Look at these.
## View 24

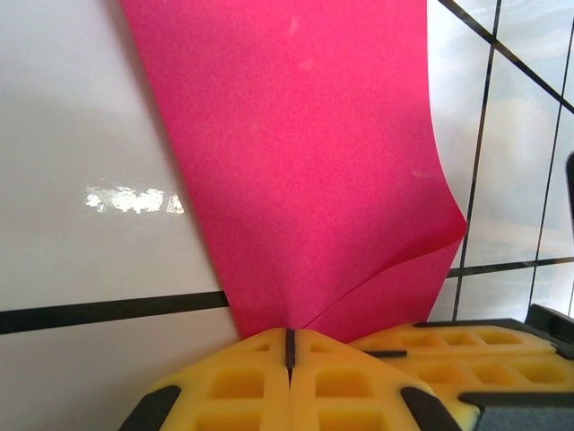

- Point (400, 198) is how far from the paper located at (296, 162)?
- 4.7 cm
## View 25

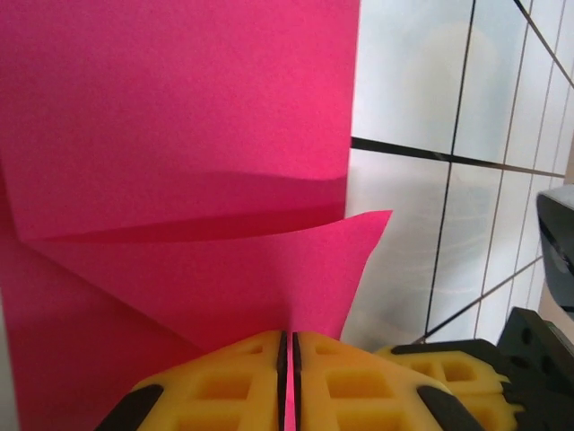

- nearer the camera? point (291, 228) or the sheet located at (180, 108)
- the sheet located at (180, 108)
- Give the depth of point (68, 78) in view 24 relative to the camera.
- 5.9 cm
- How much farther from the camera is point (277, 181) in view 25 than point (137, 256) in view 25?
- 2.7 cm
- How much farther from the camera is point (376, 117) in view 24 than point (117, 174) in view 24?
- 4.1 cm
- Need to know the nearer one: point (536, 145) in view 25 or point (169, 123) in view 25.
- point (169, 123) in view 25
